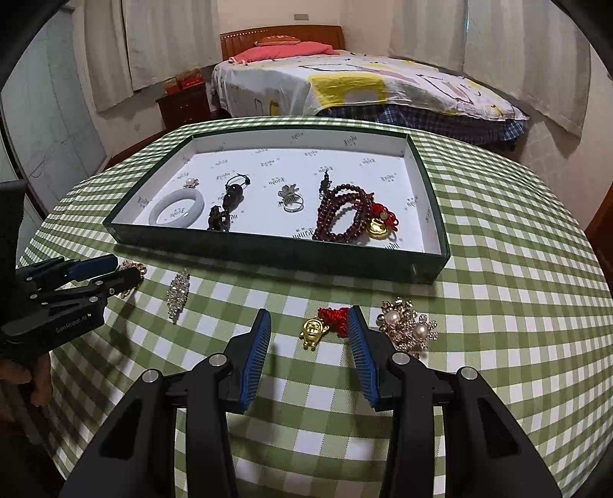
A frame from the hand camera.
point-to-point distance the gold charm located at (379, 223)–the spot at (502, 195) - 222 mm
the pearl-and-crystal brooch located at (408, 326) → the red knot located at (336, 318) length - 45 mm
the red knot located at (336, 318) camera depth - 138 mm
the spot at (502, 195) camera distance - 236 mm
